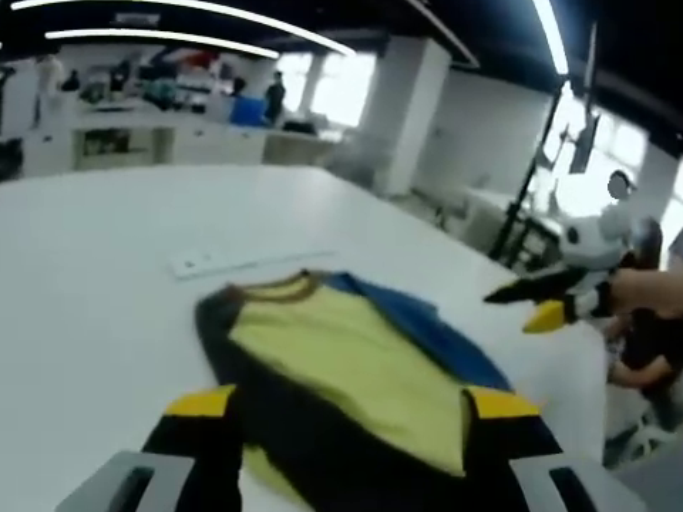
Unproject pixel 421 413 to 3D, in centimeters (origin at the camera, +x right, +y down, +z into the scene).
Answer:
(7.9, 15.5, 26.2)

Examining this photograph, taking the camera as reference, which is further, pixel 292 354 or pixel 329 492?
pixel 292 354

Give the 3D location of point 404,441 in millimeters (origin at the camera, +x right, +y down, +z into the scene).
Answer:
(53, 157, 218)

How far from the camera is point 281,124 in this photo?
8.330 ft

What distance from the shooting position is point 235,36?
15.086 ft

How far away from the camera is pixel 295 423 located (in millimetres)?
212

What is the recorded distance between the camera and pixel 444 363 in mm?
330

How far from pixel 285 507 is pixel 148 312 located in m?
0.249

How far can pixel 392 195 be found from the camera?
4.388 m

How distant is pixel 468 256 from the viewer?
749 mm

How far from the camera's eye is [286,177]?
95.0 cm

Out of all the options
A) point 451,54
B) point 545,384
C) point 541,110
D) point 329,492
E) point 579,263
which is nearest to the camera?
point 329,492

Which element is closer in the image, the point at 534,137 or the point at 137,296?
the point at 137,296

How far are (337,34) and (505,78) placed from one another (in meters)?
2.975

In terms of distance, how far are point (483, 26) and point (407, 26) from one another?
3.882 feet

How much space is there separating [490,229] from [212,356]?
231.1 cm

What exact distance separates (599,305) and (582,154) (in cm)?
157.5

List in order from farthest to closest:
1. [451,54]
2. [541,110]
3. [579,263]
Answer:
[451,54] → [541,110] → [579,263]

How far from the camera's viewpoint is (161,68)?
13.892 feet

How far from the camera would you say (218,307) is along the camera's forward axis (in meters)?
0.324

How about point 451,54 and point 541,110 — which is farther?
point 451,54

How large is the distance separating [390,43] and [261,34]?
2640 mm

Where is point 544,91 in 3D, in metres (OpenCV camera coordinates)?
(3.017, -2.506, 3.285)
